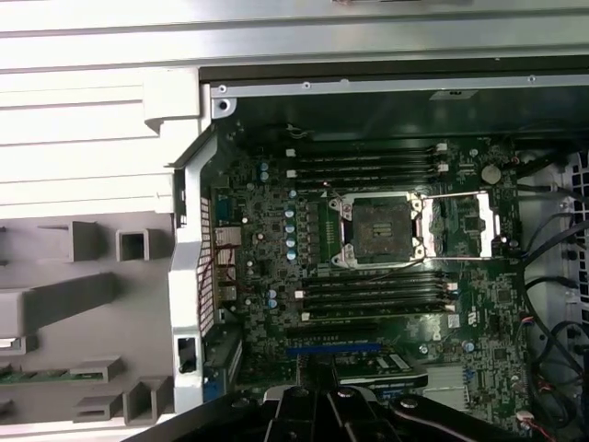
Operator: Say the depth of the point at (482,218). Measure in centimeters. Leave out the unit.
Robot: 32.3
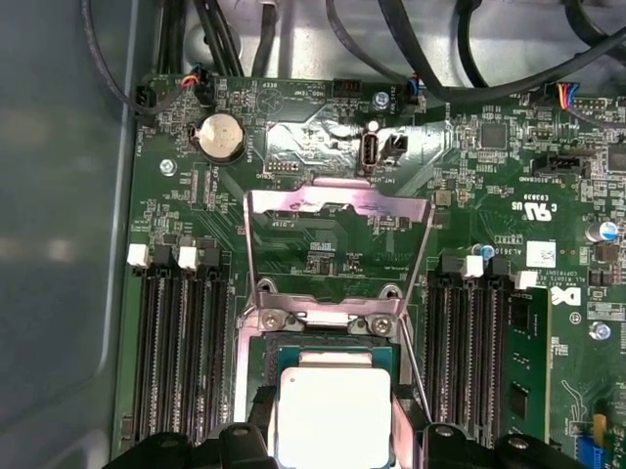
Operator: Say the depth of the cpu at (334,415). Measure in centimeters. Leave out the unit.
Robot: 14.8
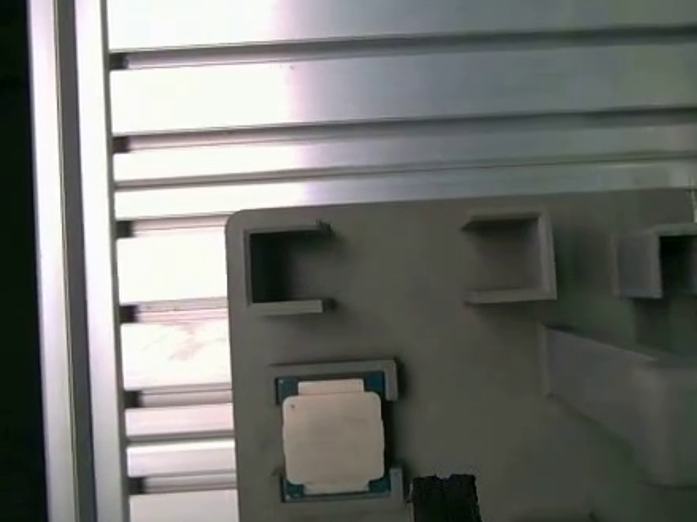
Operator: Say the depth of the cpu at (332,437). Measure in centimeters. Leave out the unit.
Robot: 27.2
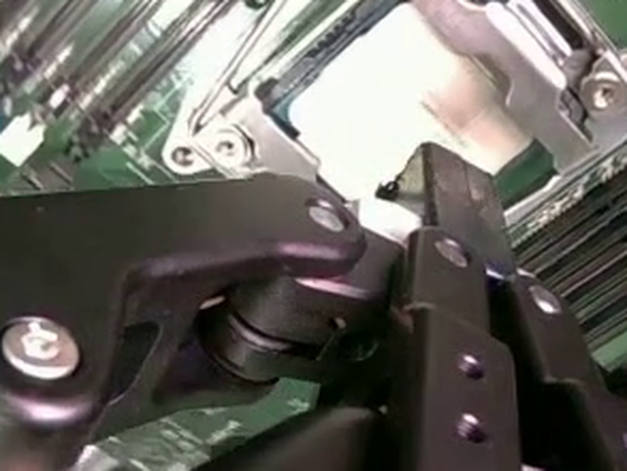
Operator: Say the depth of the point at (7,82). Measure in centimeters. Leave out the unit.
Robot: 18.6
